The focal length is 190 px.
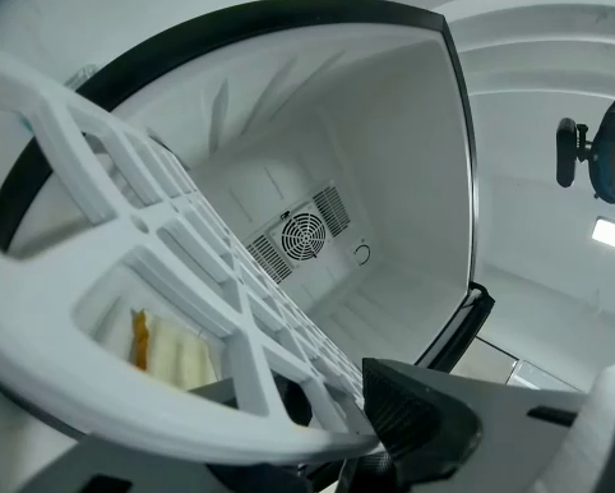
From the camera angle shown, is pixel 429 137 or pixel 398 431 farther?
pixel 429 137

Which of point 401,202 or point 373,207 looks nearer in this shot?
point 401,202

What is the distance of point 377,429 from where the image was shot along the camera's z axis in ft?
0.221

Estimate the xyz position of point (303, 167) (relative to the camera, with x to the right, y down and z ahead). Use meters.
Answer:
(-0.009, -0.124, 0.296)

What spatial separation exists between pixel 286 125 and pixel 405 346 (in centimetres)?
38.8

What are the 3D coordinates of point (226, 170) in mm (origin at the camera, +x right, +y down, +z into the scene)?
(-111, -104, 250)

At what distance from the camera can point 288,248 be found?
0.323 meters

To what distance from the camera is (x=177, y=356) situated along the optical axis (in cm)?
18.2

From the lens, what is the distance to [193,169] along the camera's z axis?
8.64 inches

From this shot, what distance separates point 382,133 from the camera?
220 mm

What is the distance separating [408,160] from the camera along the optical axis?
215 mm

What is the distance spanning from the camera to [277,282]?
33.2cm

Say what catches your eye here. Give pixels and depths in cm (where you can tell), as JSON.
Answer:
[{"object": "shelf", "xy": [176, 266]}, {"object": "round fan vent", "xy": [301, 235], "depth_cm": 32.7}]

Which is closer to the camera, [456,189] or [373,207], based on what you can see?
[456,189]

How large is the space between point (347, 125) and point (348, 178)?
0.316 ft

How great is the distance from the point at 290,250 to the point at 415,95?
276mm

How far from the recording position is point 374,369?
74 millimetres

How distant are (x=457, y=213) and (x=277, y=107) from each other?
245 mm
